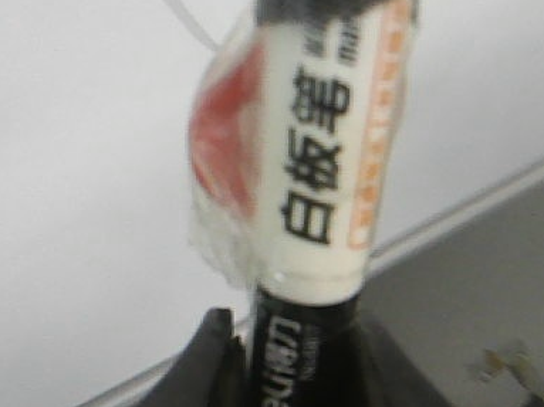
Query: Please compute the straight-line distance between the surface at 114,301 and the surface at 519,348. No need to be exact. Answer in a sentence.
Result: The estimated distance from the surface at 519,348 to the surface at 114,301 is 894 mm.
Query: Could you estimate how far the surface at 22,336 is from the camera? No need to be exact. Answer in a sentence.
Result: The distance from the camera to the surface at 22,336 is 353 mm.
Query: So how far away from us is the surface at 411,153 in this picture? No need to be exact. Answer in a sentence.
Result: The estimated depth of the surface at 411,153 from the camera is 391 mm.
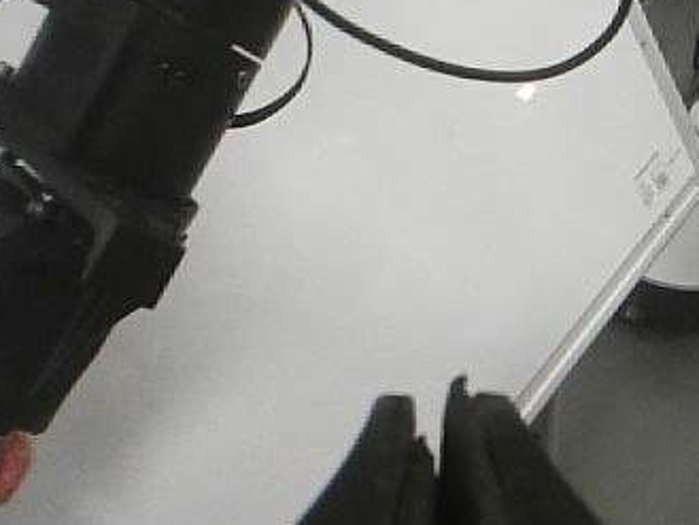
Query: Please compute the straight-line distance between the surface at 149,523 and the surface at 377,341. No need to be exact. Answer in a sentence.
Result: The estimated distance from the surface at 377,341 to the surface at 149,523 is 150 mm.
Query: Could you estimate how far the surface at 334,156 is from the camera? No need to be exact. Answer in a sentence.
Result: The distance from the camera to the surface at 334,156 is 533 mm.
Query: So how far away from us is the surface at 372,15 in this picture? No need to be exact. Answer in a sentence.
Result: The estimated depth of the surface at 372,15 from the camera is 559 mm.
